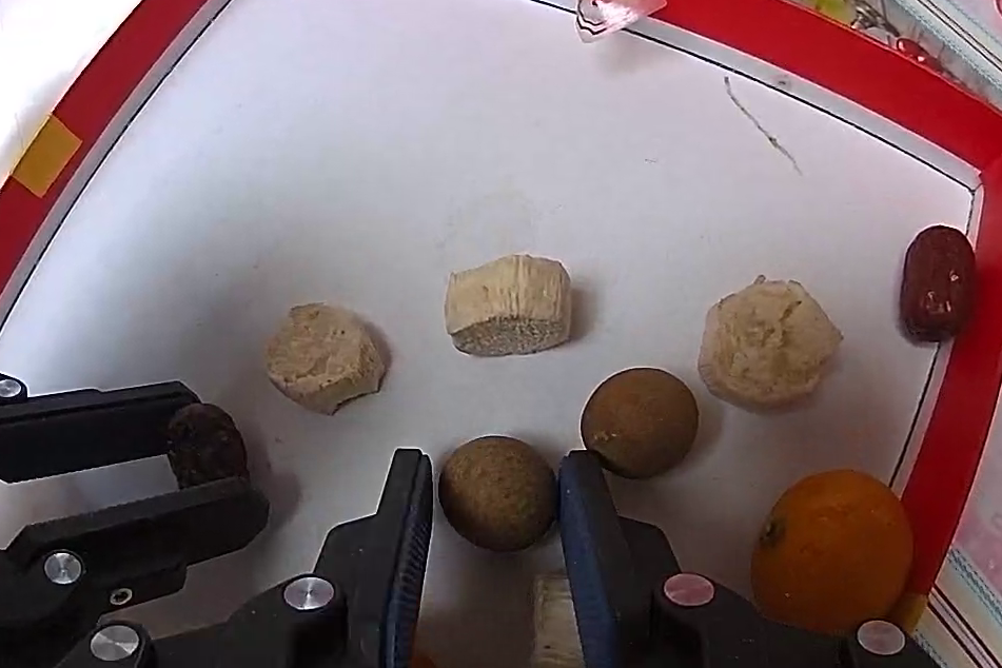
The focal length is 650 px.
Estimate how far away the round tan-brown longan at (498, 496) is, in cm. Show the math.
Physical size ≈ 2.2 cm
Opposite edges: (498, 435), (498, 552)
Size in pixels = 552 - 435 = 117 px
Depth = focal length * physical size / size in pixels = 650 * 2.2 / 117 = 12.2 cm
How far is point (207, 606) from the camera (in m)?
0.13
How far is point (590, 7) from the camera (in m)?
0.15
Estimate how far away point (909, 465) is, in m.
0.12
